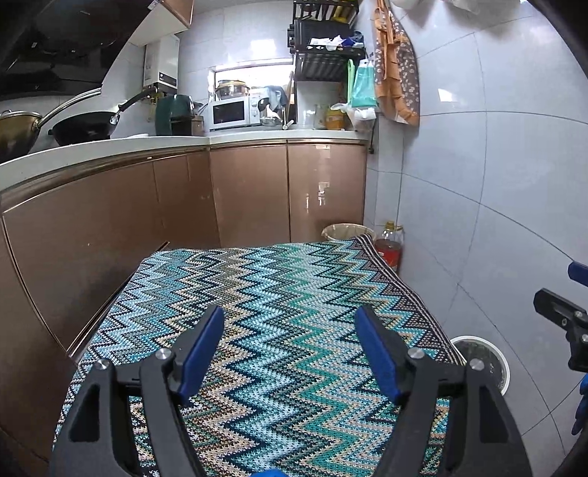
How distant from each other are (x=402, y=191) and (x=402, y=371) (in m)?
1.20

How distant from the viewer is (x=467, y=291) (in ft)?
1.98

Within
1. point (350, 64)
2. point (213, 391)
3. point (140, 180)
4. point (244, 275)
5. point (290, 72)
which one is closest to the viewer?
point (213, 391)

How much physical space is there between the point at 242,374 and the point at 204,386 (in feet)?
0.17

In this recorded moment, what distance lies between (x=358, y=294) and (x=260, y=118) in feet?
5.22

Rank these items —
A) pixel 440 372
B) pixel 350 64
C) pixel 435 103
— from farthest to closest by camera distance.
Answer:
pixel 350 64, pixel 435 103, pixel 440 372

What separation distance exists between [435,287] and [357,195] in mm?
711

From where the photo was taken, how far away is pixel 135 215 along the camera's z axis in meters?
0.56

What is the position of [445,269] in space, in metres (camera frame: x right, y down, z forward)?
(0.590, 0.115, 0.744)

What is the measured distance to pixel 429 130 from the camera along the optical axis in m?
0.76

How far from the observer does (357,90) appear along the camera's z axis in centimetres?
92.1

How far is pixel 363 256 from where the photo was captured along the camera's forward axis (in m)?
0.52

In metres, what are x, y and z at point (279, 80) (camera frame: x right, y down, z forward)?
(-0.112, -1.311, 1.573)

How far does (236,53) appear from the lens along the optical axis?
1405mm

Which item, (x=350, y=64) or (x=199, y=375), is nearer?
(x=199, y=375)

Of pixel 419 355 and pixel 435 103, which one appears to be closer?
pixel 419 355

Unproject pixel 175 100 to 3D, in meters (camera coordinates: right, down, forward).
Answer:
(-0.699, -0.830, 1.049)

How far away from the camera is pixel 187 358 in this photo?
0.229 feet

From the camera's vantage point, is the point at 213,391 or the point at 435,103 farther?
the point at 435,103

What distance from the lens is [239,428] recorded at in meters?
0.18

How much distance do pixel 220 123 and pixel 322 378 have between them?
1840 millimetres

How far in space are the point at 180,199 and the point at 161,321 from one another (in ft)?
2.18

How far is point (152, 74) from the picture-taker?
1.04 metres
